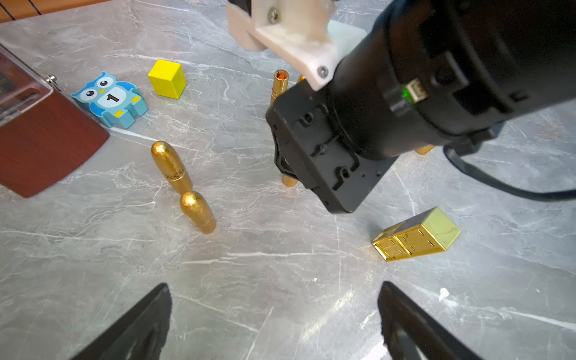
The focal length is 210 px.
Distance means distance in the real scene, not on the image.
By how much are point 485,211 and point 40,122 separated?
46.2 centimetres

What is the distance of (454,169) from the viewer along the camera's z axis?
0.29 metres

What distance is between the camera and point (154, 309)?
0.257ft

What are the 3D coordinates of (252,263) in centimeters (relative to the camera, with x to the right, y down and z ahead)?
(-3.5, 7.3, 20.3)

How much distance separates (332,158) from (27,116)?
246 mm

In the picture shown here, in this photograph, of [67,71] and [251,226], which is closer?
[251,226]

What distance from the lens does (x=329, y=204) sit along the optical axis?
0.377 ft

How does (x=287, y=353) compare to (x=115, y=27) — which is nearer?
(x=287, y=353)

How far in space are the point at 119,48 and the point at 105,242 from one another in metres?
0.26

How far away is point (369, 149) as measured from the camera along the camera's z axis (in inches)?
4.28

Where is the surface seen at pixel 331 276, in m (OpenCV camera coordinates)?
(0.041, 0.086, 0.210)

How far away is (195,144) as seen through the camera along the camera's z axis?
0.24m

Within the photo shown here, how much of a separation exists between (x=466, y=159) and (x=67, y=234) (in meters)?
0.46

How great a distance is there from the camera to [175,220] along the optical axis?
0.21m

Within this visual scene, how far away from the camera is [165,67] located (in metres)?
0.25

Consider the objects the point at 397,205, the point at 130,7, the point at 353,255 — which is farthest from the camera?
the point at 130,7

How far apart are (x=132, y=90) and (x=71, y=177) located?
11.0 cm

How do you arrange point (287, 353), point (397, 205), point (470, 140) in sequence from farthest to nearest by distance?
point (397, 205) > point (287, 353) > point (470, 140)

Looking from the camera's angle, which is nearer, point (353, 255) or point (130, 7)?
point (353, 255)

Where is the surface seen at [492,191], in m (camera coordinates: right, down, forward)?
(0.252, 0.013, 0.279)

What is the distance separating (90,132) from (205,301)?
7.81 inches

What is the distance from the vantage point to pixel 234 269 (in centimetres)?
19.9

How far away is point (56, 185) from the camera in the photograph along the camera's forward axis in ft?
0.67
